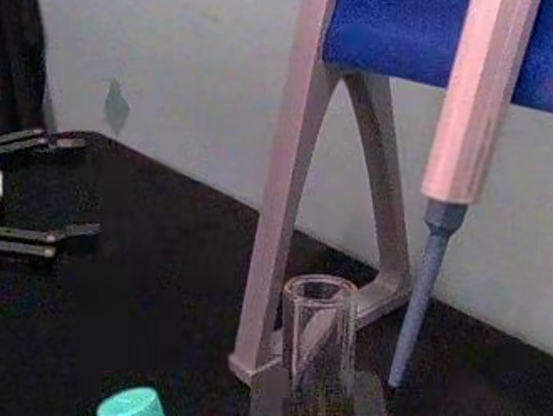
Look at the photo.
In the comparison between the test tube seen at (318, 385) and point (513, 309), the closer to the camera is the test tube seen at (318, 385).
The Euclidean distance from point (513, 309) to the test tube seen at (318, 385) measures 36.8 cm.
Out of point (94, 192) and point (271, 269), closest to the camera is point (271, 269).
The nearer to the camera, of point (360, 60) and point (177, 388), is point (360, 60).
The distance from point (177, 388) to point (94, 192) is 34.7 cm.
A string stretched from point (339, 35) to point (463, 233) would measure 19.7 cm.
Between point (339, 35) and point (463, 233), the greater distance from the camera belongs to point (463, 233).
